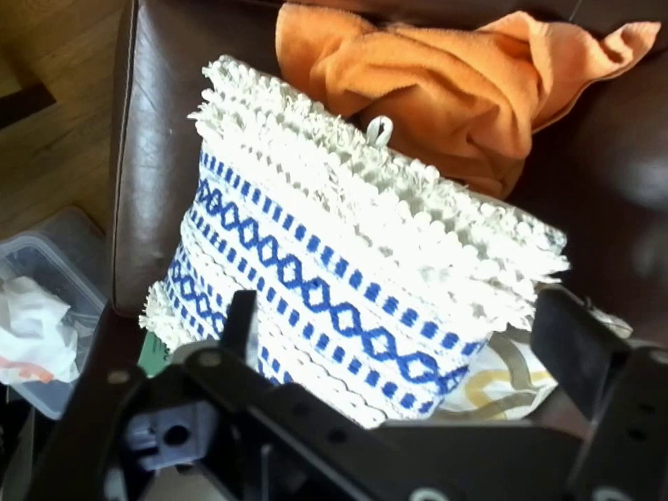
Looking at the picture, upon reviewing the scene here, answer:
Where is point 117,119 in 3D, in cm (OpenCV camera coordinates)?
(-32.7, -19.9, 75.1)

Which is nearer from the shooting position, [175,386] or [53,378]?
[175,386]

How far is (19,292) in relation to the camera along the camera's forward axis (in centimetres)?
97.4

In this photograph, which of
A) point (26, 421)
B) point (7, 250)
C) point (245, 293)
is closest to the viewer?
point (245, 293)

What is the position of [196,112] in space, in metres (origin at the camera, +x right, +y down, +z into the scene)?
(-0.183, -0.184, 0.667)

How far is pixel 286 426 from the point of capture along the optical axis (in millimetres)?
85

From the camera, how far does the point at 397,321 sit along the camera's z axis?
49.8 cm

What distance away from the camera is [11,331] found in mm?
955

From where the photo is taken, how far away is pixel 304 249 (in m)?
0.549

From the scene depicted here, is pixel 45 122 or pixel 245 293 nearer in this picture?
pixel 245 293

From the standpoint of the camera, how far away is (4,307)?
0.961m

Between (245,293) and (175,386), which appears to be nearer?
(175,386)

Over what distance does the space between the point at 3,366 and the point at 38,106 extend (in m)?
0.552

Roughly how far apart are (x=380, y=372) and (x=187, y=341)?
334 millimetres

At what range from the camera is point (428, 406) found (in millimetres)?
526

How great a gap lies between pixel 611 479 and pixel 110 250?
868mm

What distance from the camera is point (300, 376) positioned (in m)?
0.572

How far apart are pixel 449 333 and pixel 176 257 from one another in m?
0.436

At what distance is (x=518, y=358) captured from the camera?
58.8 cm

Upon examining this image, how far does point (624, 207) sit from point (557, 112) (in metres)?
0.139

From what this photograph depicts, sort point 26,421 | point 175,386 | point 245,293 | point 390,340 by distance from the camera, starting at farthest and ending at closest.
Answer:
point 26,421
point 390,340
point 245,293
point 175,386

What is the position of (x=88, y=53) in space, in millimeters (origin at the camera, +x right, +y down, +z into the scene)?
(-545, -439, 1098)

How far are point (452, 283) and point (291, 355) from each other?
206 millimetres
